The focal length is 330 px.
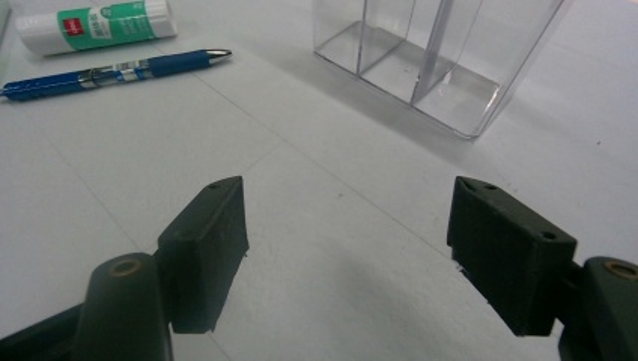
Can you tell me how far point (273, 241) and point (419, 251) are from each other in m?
0.068

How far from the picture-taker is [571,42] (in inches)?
9.46

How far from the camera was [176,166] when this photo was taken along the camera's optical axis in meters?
0.178

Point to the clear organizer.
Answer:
(422, 60)

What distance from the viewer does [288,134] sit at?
0.190m

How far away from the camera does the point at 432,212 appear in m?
0.162

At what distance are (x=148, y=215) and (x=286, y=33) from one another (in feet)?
0.546

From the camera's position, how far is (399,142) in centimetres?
18.7

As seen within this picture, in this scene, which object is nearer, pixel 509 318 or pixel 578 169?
pixel 509 318

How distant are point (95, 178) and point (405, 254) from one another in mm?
165

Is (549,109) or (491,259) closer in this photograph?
(491,259)

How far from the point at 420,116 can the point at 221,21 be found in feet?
0.571

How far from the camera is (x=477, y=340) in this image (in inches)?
5.11

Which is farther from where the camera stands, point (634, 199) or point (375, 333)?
point (634, 199)

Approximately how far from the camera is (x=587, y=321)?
0.198 ft

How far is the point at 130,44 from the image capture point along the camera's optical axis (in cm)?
24.1

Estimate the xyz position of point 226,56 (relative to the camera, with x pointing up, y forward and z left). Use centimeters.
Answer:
(8.5, 22.5, 6.3)

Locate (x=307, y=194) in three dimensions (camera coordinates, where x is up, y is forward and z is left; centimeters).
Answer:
(-0.8, 16.8, 0.5)
